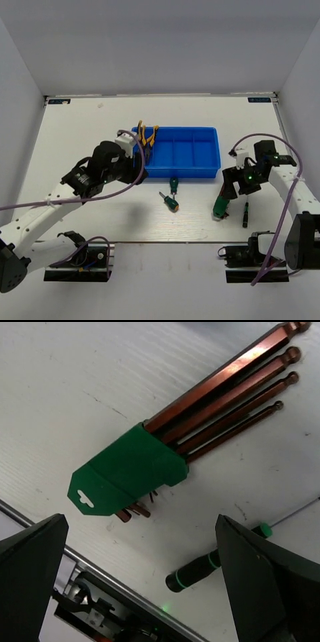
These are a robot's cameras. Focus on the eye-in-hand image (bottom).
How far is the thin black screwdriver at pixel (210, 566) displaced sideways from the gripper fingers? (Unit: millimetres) 51 mm to the right.
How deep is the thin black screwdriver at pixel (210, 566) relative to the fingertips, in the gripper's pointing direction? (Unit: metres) Around 0.010 m.
